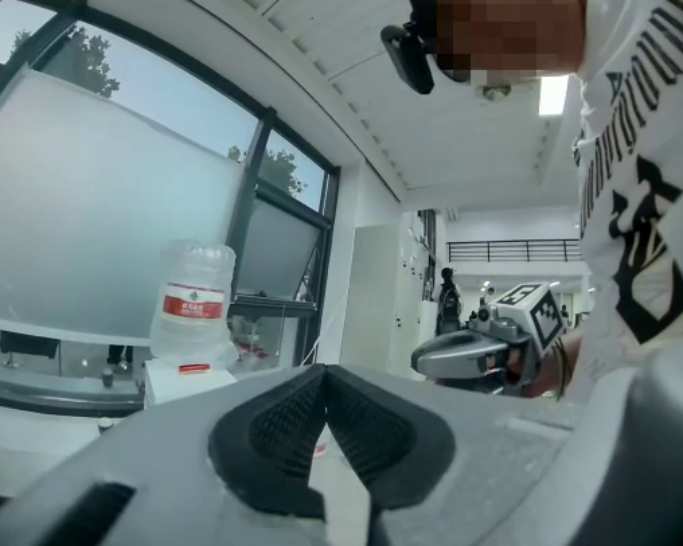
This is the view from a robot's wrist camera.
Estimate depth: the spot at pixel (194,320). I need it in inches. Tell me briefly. The depth of the spot at pixel (194,320) is 21.5 in.
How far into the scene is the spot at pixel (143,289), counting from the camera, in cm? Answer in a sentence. The spot at pixel (143,289) is at a depth of 79.3 cm.
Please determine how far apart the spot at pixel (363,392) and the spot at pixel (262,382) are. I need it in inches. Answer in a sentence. Taking depth into account, the spot at pixel (363,392) and the spot at pixel (262,382) are 1.7 in apart.
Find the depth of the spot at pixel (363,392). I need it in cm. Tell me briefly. The spot at pixel (363,392) sits 7.5 cm from the camera.
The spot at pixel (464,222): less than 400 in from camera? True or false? True.
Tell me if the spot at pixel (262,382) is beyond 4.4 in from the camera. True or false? False.
